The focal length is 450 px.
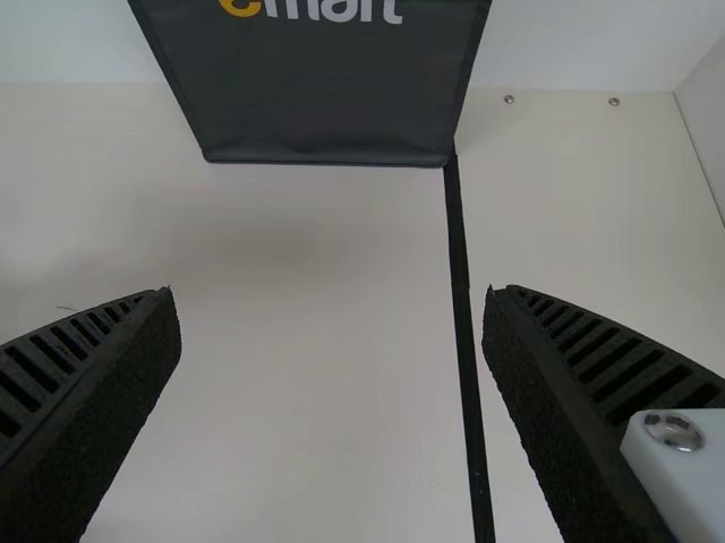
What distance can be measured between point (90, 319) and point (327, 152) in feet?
1.50

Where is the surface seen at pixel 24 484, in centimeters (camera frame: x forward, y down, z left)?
(6.2, 3.0, 4.8)

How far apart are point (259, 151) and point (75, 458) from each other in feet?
1.61

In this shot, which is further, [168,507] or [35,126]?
[35,126]

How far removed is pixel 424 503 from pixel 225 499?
0.17 meters

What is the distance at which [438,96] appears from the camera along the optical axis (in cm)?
45.1

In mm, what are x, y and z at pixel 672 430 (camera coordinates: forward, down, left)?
(61, 22, -43)

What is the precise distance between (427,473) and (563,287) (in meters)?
0.24

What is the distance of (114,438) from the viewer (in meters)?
0.08

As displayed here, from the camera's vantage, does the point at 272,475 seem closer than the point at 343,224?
Yes

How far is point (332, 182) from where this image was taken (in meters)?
0.53

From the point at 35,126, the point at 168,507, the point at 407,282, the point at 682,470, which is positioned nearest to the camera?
the point at 682,470

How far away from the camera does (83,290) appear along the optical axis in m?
0.46

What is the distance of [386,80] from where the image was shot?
0.43 metres

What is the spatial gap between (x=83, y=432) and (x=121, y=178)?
0.53 m

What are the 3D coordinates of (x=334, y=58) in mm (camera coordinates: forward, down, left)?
(410, -197, 27)

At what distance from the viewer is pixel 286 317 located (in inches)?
18.00

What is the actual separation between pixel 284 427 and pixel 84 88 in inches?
20.28

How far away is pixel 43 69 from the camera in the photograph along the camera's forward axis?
566 millimetres

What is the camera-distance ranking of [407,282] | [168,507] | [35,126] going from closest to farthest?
[168,507], [407,282], [35,126]

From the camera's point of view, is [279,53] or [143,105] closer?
[279,53]

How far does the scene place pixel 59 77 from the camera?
577 millimetres

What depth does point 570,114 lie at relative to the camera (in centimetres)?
58.7
